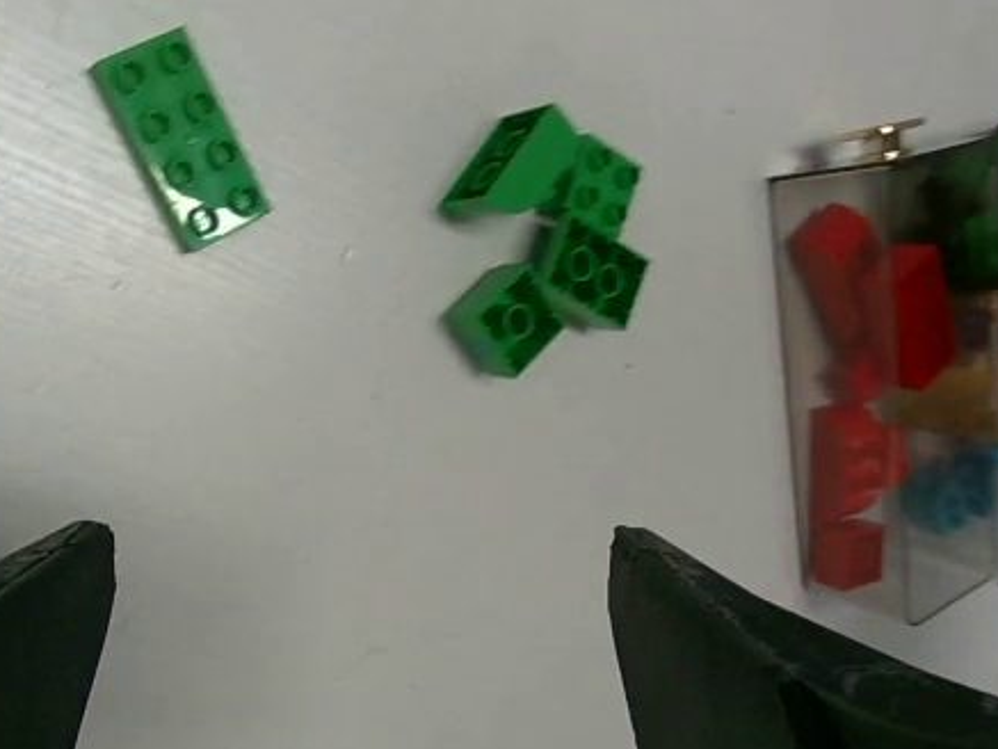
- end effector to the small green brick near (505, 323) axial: 17.0cm
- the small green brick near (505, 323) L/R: Right
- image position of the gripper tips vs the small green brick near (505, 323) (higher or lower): Lower
